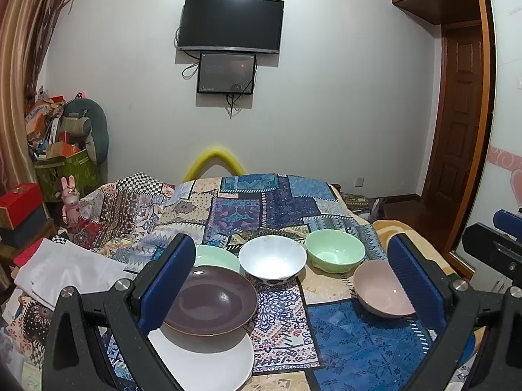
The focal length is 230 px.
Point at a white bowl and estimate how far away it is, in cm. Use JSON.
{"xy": [272, 260], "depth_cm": 48.6}
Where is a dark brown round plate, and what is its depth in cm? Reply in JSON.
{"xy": [213, 305], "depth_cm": 34.8}
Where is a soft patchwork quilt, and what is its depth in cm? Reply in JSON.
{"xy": [269, 205], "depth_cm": 85.9}
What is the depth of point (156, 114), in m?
1.375
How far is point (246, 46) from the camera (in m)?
1.361
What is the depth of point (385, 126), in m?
1.923
